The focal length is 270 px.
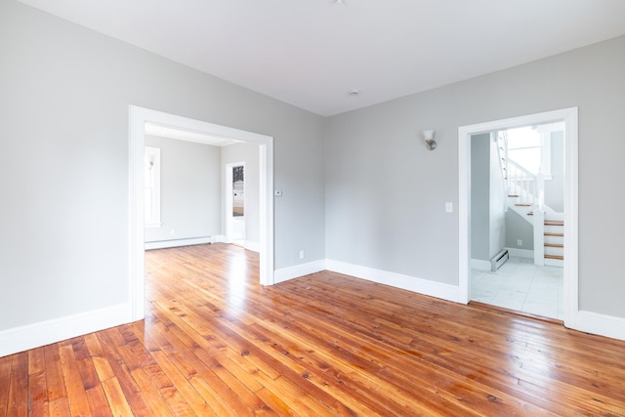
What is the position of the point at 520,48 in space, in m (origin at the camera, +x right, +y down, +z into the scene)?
(2.01, -1.54, 2.59)

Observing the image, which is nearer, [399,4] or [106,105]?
[399,4]

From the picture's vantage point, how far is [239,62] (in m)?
2.92

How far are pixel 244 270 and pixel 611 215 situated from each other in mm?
4698

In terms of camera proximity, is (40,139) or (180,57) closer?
(40,139)

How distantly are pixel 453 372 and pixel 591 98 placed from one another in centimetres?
282

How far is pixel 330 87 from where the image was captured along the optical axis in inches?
138

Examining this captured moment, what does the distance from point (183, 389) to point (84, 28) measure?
3.11m

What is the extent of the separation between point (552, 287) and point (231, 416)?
4.48 metres

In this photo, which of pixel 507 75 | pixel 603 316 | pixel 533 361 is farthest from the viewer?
pixel 507 75

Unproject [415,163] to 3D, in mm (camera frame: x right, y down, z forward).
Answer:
(1424, -621, 3711)

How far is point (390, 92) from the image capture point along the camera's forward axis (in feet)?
12.0

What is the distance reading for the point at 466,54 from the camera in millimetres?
2688

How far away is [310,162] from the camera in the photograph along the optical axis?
179 inches

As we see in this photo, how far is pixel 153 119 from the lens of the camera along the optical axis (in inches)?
110

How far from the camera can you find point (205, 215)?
291 inches

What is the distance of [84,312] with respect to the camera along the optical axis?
2.44 meters

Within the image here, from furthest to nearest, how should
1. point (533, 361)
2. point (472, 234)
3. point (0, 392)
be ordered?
point (472, 234) → point (533, 361) → point (0, 392)

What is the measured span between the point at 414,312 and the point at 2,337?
3678mm

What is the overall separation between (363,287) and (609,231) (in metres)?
2.62

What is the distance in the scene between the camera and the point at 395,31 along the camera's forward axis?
7.70ft

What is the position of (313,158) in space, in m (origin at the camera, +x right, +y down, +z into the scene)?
(0.03, -0.86, 4.62)
